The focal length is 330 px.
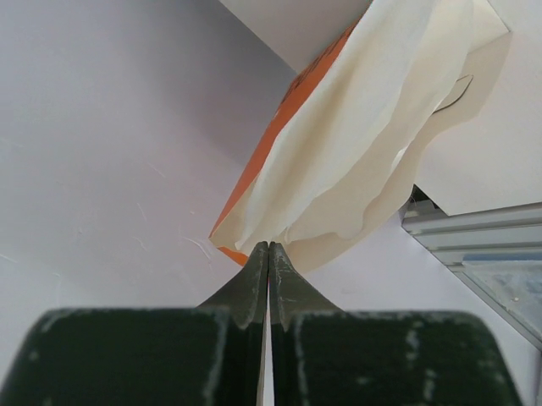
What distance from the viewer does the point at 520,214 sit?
239mm

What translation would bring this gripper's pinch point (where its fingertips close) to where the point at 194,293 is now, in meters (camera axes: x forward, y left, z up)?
(0.086, 0.055, -0.045)

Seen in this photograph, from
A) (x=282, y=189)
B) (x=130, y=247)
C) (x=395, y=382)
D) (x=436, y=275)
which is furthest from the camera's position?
(x=436, y=275)

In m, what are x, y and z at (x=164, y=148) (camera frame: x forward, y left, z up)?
(0.237, 0.078, 0.041)

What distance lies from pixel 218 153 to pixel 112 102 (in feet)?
0.264

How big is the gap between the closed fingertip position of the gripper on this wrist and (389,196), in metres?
0.061

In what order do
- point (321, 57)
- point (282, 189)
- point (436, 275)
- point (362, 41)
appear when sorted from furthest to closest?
point (436, 275), point (321, 57), point (282, 189), point (362, 41)

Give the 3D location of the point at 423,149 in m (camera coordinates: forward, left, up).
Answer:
(0.154, -0.070, 0.026)

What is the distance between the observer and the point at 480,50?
0.512ft

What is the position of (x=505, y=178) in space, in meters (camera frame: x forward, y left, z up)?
(0.221, -0.156, 0.019)

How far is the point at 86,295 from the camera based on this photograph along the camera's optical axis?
205 mm

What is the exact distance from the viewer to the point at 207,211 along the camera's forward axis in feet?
0.807

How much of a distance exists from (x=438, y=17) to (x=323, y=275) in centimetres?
20.5

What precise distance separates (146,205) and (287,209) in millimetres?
126

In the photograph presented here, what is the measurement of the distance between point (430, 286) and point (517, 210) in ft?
0.448

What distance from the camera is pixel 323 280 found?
0.936ft

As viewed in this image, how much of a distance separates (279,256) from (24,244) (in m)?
0.168

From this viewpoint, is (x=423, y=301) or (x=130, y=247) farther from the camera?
(x=423, y=301)

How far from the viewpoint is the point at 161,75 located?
241 mm

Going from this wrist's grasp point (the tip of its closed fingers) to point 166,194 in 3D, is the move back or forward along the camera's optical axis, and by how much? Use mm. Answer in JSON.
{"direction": "forward", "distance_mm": 84}

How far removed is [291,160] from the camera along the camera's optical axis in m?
0.135

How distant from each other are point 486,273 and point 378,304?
0.370 ft

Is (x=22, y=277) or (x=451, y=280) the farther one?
(x=451, y=280)

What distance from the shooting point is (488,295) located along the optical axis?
35.8 centimetres

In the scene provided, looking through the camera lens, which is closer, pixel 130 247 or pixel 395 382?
pixel 395 382

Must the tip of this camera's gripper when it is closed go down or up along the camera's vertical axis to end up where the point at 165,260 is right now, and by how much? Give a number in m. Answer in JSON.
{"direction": "down", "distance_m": 0.020}

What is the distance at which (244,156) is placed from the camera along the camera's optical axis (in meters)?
0.263
